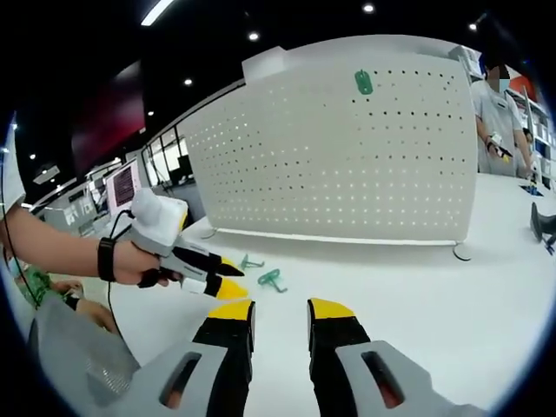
- depth at the pegboard @ (x=347, y=165): 0.313 m
- depth at the mounted hook @ (x=363, y=82): 0.230 m
- depth at pixel (x=312, y=74): 0.260 m
- depth at pixel (x=409, y=97): 0.204 m
- depth at pixel (x=261, y=64): 2.132 m
- depth at pixel (x=148, y=162): 4.889 m
- real distance the pegboard @ (x=347, y=165) to the mounted hook @ (x=363, y=82): 0.159 m
